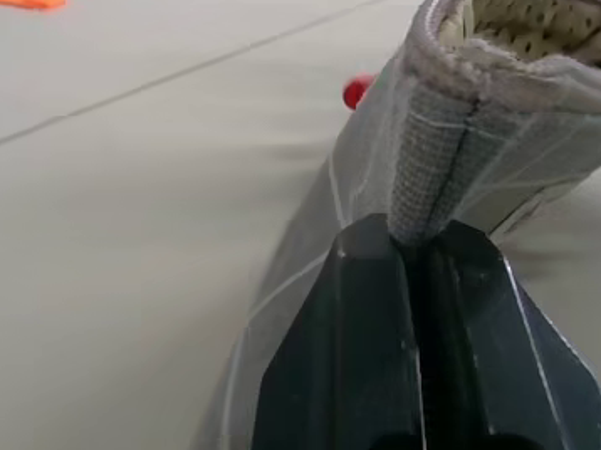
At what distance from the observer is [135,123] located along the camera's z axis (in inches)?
13.04

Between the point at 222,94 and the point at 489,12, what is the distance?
0.889ft

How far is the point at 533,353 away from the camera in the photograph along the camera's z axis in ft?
0.210

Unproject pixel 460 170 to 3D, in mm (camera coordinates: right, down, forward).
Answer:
(18, -6, 73)

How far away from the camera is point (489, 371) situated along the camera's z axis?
6.2cm

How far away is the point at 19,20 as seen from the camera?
1.443ft

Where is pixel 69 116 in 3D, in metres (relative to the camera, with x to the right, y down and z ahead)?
(-0.113, -0.054, 0.333)

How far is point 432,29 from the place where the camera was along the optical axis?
0.076m

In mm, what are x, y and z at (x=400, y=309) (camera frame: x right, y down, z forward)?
(10, 9, 68)

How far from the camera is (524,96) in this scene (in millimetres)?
67

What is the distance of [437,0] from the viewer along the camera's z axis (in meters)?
0.092

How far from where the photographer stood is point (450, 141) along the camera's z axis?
0.070 metres

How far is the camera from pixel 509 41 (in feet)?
0.402

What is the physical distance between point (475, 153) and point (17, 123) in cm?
29.1
